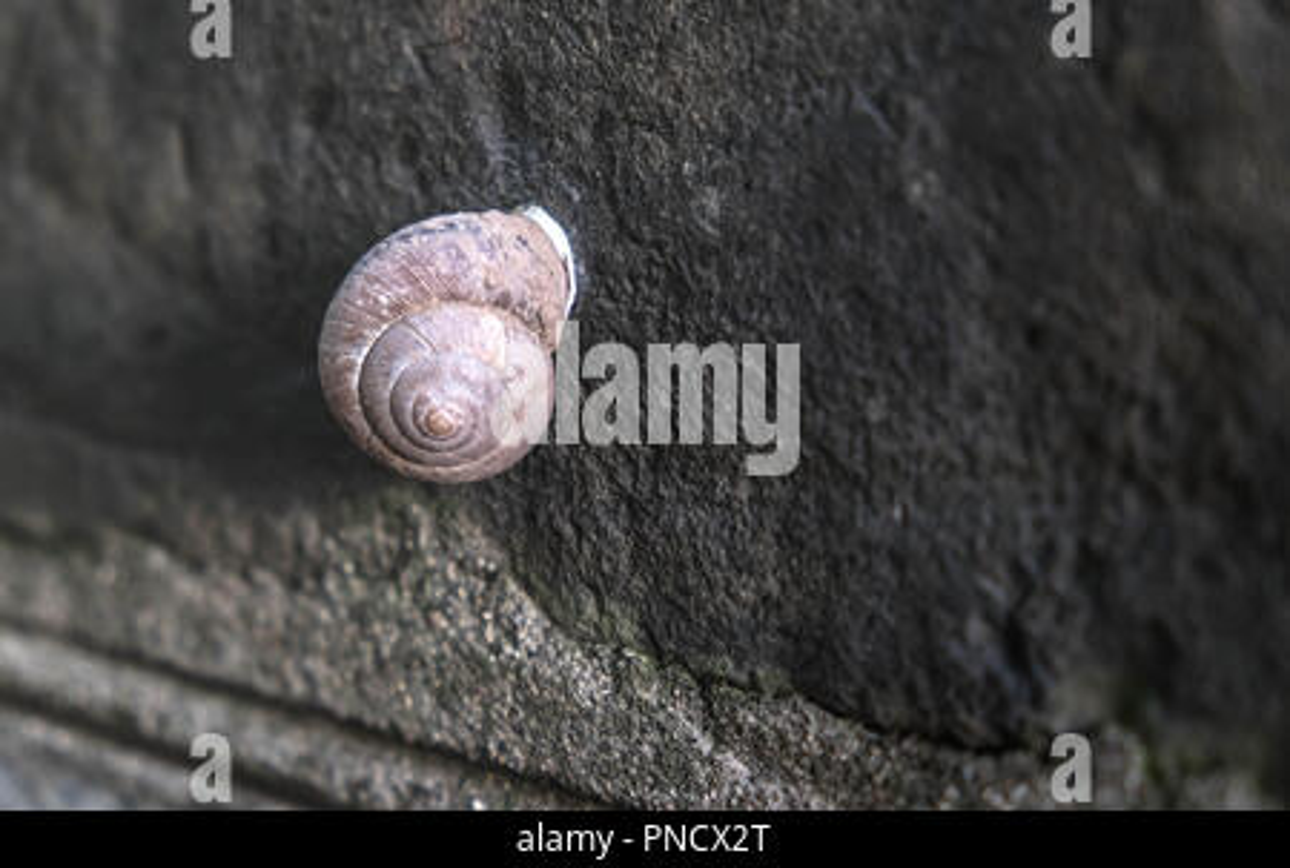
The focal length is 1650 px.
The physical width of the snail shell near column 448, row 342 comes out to 2.1 centimeters.
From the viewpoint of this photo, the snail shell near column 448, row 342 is 14.5 centimeters away.
